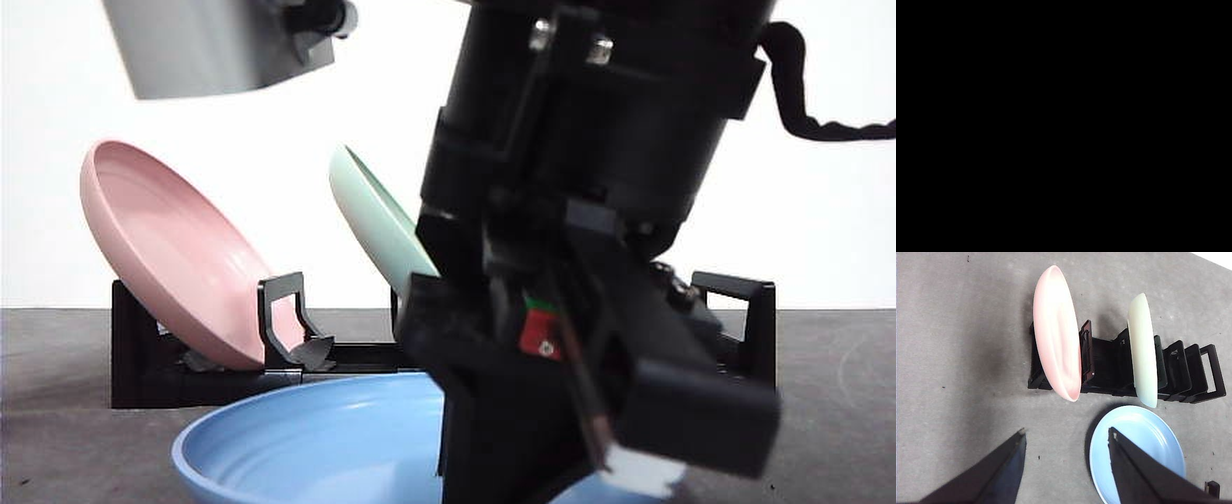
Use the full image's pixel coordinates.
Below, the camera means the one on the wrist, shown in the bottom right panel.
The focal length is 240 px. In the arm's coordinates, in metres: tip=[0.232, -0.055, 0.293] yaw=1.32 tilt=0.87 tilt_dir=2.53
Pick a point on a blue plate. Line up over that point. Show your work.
Blue plate: pixel (1143, 441)
Going straight down, the gripper lands at: (998, 472)
Error right in the picture ≈ 0.261 m
Error up in the picture ≈ 0.059 m
Picture right, in the arm's axes = (cos(yaw), sin(yaw)) = (cos(1.32), sin(1.32)) = (0.248, 0.969)
Picture up, in the arm's axes = (-sin(yaw), cos(yaw)) = (-0.969, 0.248)
Move = error right * picture right + error up * picture up = 0.261 * (0.248, 0.969) + 0.059 * (-0.969, 0.248) = (0.008, 0.268) m
New position = tip + move = (0.232, -0.055) + (0.008, 0.268) = (0.240, 0.213) m
Distance to move = sqrt(0.008^2 + 0.268^2) = 0.268 m
Lined up before moving (within 0.02 m)? 0.268 >= 0.02, so no
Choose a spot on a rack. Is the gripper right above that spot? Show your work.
Rack: pixel (1106, 364)
Going straight down, the gripper lands at: (998, 472)
Error right in the picture ≈ 0.181 m
Error up in the picture ≈ 0.200 m
Picture right, in the arm's axes = (cos(yaw), sin(yaw)) = (cos(1.32), sin(1.32)) = (0.248, 0.969)
Picture up, in the arm's axes = (-sin(yaw), cos(yaw)) = (-0.969, 0.248)
Move = error right * picture right + error up * picture up = 0.181 * (0.248, 0.969) + 0.200 * (-0.969, 0.248) = (-0.149, 0.225) m
New position = tip + move = (0.232, -0.055) + (-0.149, 0.225) = (0.083, 0.170) m
Distance to move = sqrt((-0.149)^2 + 0.225^2) = 0.270 m
Lined up (within 0.02 m)? 0.270 >= 0.02, so no
